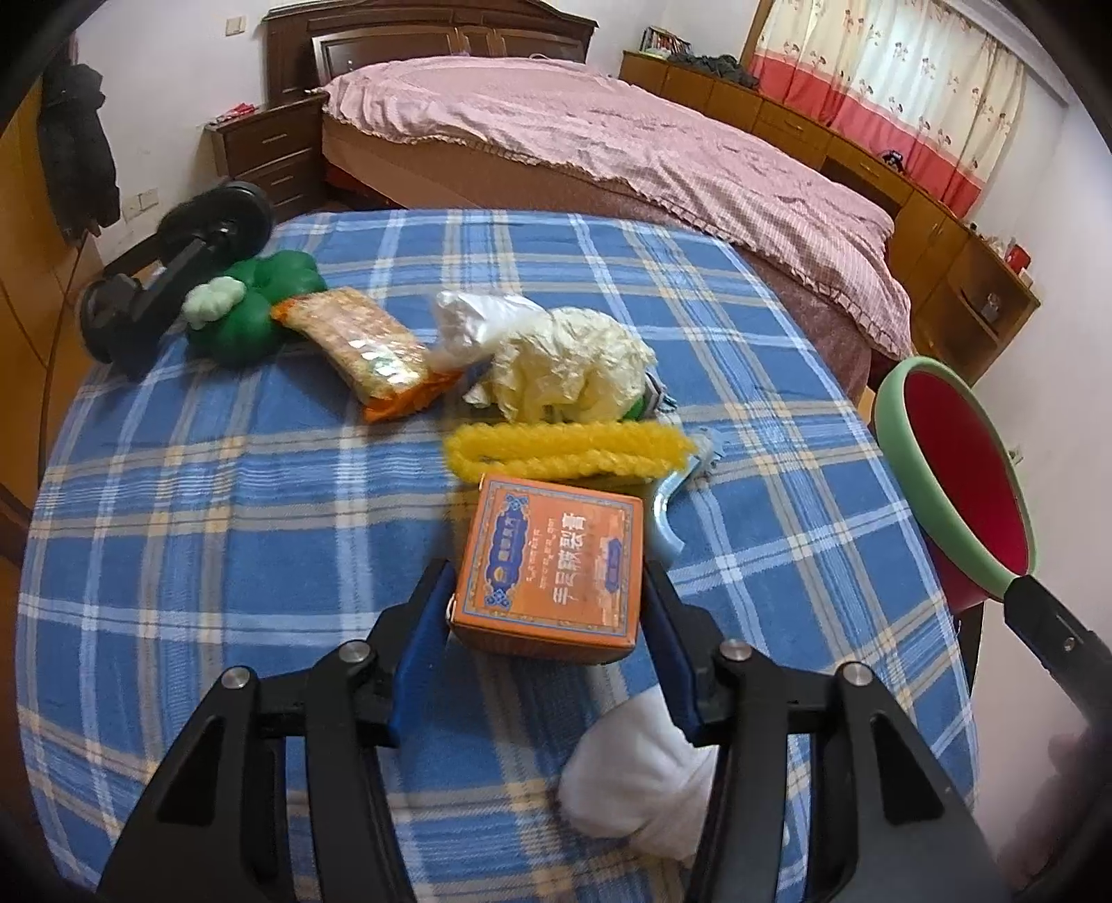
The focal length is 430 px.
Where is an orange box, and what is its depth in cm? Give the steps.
Location: (550, 575)
Edges: (465, 558), (640, 586)
Apparent size = sqrt((640 - 465)^2 + (586 - 558)^2) = 177 px
Actual size: about 4.6 cm
Depth = focal length * actual size / apparent size = 430 * 4.6 / 177 = 11.2 cm
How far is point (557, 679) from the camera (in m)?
0.14
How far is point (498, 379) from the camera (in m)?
0.17
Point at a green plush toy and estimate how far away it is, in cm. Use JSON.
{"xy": [244, 333], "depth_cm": 17.6}
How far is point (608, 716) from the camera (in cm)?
11.2
